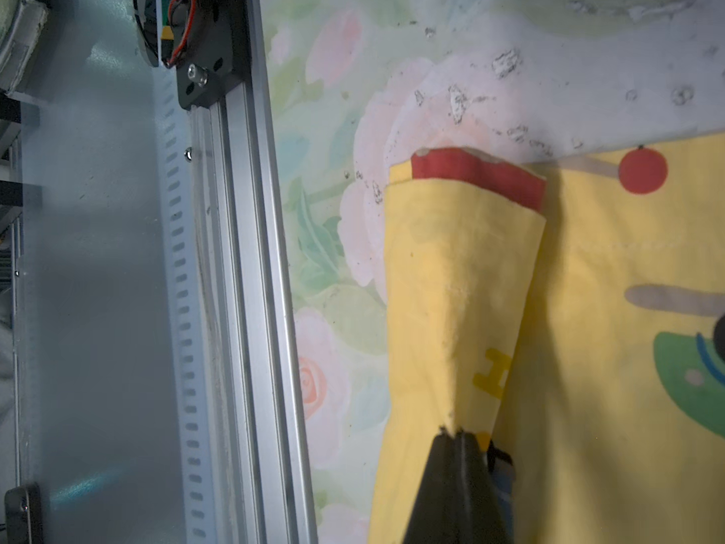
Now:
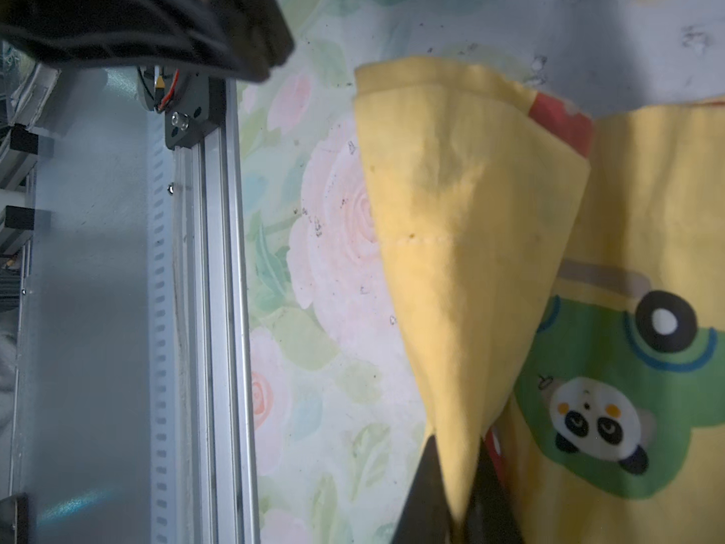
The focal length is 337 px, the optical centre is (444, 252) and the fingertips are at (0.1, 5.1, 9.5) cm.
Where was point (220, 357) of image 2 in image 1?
[258, 340]
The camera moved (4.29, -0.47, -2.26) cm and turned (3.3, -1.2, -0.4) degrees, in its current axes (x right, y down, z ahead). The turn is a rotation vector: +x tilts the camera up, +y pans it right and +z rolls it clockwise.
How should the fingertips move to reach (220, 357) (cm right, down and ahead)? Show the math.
In image 1: (258, 340)
Lens distortion: small
Corrected for the turn = (258, 340) rotated by (-3.3, 1.2, 0.4) degrees = (263, 359)
Shift in x = 263 - 220 = 43 px
Pixels from centre = 263 - 444 = -181 px
Depth = (focal length * move right - pixels from centre * move ahead) / shift = (337 * 4.29 - (-181) * (-2.26)) / 43 = (1445.73 - 409.06) / 43 = 1036.67 / 43 = 24.1 cm
Right of the camera: about -16.1 cm
Down from the camera: about 7.0 cm
From the fingertips = (right, down, depth) - fingertips = (-16.1, 7.0, 24.1) - (0.1, 5.1, 9.5) = (-16.2, 1.9, 14.6) cm
Is that point where the fingertips would close? no
